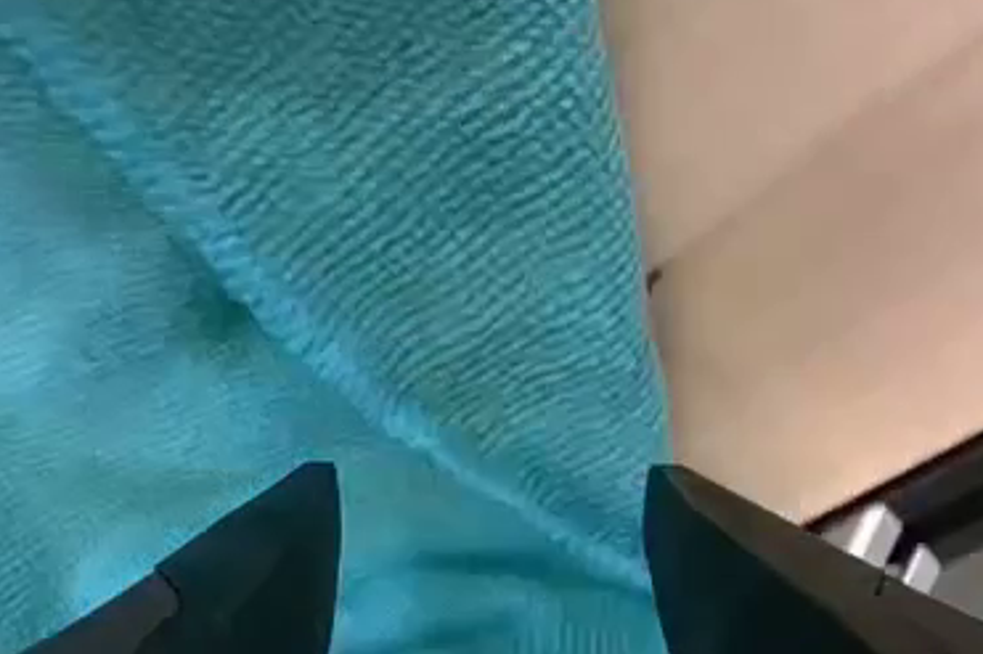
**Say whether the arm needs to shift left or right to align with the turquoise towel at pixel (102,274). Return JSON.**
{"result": "left"}

